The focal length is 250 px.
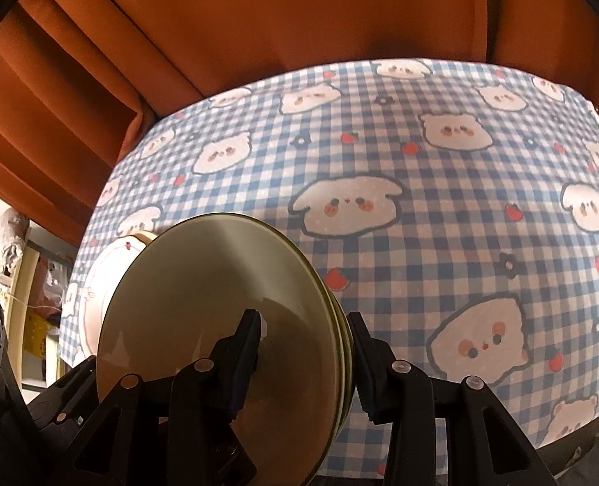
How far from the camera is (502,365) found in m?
0.146

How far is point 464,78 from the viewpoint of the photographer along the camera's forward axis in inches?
11.91

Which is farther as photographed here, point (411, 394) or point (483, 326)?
point (483, 326)

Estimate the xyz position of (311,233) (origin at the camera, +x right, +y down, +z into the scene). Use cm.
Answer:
(1.2, -0.9, 25.2)

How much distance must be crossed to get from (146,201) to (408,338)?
0.421 metres

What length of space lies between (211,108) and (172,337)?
46.4cm

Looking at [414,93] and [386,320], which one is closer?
[386,320]

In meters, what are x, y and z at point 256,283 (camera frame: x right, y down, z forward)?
(-0.020, 0.019, 0.115)

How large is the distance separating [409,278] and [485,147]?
206 millimetres

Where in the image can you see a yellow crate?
[42, 336]

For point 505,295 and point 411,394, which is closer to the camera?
point 411,394

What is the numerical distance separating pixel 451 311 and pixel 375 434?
12.2 centimetres

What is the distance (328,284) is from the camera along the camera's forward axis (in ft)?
0.740

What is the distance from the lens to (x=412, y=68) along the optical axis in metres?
0.337

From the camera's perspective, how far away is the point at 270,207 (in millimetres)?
281

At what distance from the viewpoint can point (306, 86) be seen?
381mm

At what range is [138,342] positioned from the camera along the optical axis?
11.1cm

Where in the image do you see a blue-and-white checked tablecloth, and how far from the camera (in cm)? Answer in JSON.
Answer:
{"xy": [446, 260], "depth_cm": 20.2}

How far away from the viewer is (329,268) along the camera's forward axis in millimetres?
232
